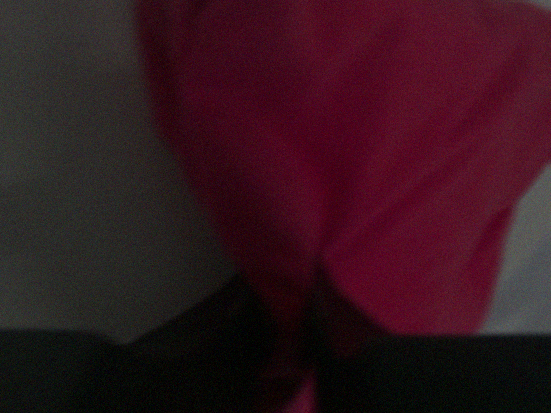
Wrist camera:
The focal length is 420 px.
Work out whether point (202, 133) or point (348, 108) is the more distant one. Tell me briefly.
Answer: The more distant is point (348, 108).
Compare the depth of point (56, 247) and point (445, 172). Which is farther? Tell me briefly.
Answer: Probably point (445, 172).
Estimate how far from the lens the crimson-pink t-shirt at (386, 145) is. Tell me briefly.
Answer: 13.3 centimetres.
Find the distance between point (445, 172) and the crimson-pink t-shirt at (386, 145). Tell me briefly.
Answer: ~4.4 centimetres
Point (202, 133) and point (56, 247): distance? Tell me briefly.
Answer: The distance is about 4.6 centimetres.
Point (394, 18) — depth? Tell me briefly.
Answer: 11.7 centimetres, roughly.
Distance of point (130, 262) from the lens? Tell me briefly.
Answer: Around 11.9 centimetres.
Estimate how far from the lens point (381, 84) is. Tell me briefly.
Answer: About 12.3 centimetres.
